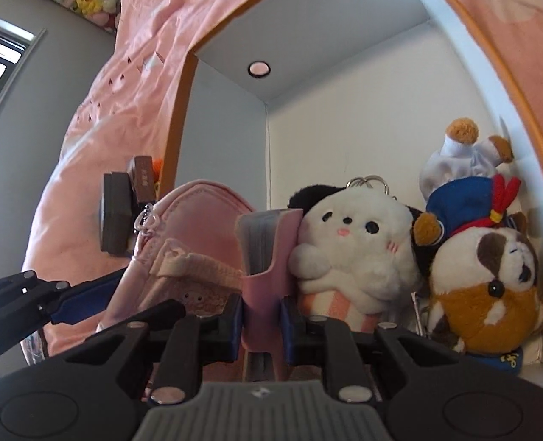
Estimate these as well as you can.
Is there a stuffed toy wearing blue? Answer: Yes, on the right side.
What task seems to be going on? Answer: Handling a pink item at the box
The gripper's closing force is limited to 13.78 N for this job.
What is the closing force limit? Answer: The closing force limit is 13.78 N.
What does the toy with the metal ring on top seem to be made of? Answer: It seems to be made of soft, fuzzy plush fabric.
What's the depth to the spot at (267, 265)? Answer: About 13.6 centimeters
